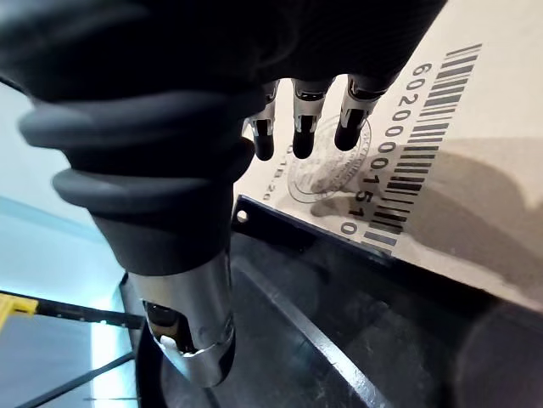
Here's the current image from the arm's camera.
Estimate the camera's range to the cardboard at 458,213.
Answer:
10.7 centimeters or so.
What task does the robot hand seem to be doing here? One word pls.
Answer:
Grasping
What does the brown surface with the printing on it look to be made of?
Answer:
It looks like cardboard.
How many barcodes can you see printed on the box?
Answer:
There is one barcode.
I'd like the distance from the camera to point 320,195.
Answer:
The depth is 18.3 centimeters.
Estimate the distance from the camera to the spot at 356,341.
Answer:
The depth is 13.6 centimeters.
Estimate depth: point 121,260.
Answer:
About 7.0 centimeters from the camera.
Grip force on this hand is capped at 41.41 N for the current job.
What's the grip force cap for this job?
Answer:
The grip force is capped at 41.41 N.
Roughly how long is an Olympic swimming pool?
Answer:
50 metres
